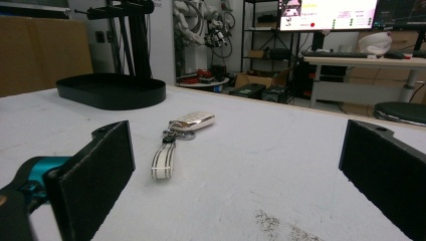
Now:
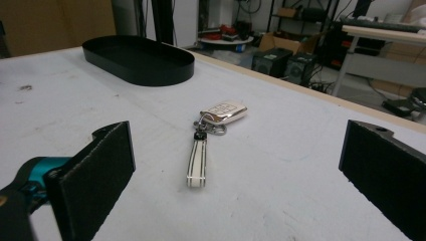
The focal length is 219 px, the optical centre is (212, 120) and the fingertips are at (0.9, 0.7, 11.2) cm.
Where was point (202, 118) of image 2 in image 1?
[170, 126]
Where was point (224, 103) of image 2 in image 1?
[193, 113]
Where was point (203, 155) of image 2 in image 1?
[169, 150]
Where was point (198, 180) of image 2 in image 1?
[163, 170]
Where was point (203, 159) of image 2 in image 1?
[169, 152]
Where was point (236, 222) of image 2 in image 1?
[203, 204]
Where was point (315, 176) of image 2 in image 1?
[282, 161]
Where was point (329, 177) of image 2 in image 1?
[294, 161]
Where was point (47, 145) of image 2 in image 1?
[8, 162]
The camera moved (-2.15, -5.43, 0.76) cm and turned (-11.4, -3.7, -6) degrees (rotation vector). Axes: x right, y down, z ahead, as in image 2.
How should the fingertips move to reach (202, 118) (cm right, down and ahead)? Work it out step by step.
In image 1: (170, 126)
Lens distortion: small
Without the rotation = (170, 126) rotated by (11.4, 3.7, 6) degrees = (186, 79)
Disparity in y = 79 - 118 = -39 px
Pixels from centre = 79 - 120 = -41 px
Depth = (focal length * move down - pixels from centre * move ahead) / disparity = (219 * (-5.43) - (-41) * 0.76) / (-39) = (-1189.17 - (-31.16)) / (-39) = -1158.01 / (-39) = 29.7 cm
Right of the camera = (x - centre x) * depth / focal length = (202 - 212) * 29.7 / 219 = -1.4 cm
Down from the camera = (y - centre y) * depth / focal length = (118 - 120) * 29.7 / 219 = -0.3 cm
From the fingertips = (right, down, depth) - fingertips = (-1.4, -0.3, 29.7) - (0.9, 0.7, 11.2) = (-2.3, -1.0, 18.5) cm
Between the fingers? no
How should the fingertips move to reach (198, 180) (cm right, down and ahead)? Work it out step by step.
In image 1: (163, 170)
Lens distortion: small
Without the rotation = (163, 170) rotated by (11.4, 3.7, 6) degrees = (176, 121)
Disparity in y = 121 - 180 = -59 px
Pixels from centre = 121 - 120 = 1 px
Depth = (focal length * move down - pixels from centre * move ahead) / disparity = (219 * (-5.43) - 1 * 0.76) / (-59) = (-1189.17 - 0.76) / (-59) = -1189.93 / (-59) = 20.2 cm
Right of the camera = (x - centre x) * depth / focal length = (198 - 212) * 20.2 / 219 = -1.3 cm
Down from the camera = (y - centre y) * depth / focal length = (180 - 120) * 20.2 / 219 = 5.5 cm
From the fingertips = (right, down, depth) - fingertips = (-1.3, 5.5, 20.2) - (0.9, 0.7, 11.2) = (-2.2, 4.8, 9.0) cm
Between the fingers? no
